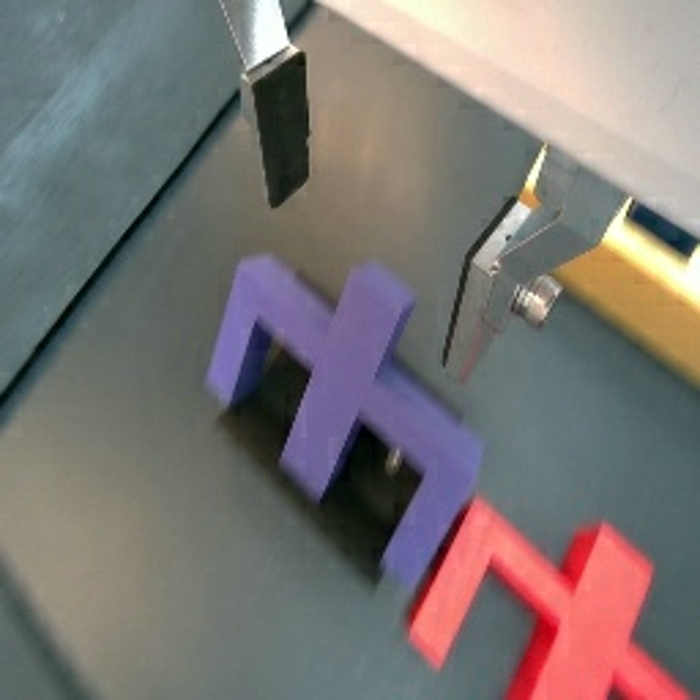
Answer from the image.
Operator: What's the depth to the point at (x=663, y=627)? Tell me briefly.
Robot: The camera is 25.1 cm from the point at (x=663, y=627).
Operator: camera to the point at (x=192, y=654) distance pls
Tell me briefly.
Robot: The depth is 26.0 cm.
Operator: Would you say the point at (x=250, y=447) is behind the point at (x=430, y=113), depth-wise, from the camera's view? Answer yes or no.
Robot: No.
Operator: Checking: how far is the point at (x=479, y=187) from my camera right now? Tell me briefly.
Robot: The camera is 33.5 cm from the point at (x=479, y=187).
